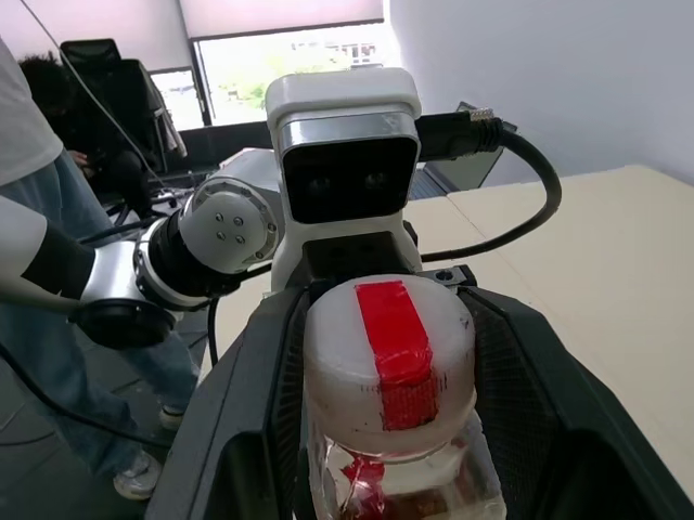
pixel x=71, y=210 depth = 92.6 cm.
estimated depth of the person located at x=81, y=198 = 93.4 cm.
pixel x=130, y=309 distance to camera = 28.8 cm.
foreground pick, pixel x=395, y=121 vs the cap located at x=388, y=347 = The cap located at x=388, y=347.
pixel x=119, y=469 distance from viewpoint = 94.7 cm.
pixel x=240, y=373 vs pixel x=146, y=268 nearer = Pixel x=240, y=373.
lens-to-pixel x=310, y=308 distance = 9.6 cm.
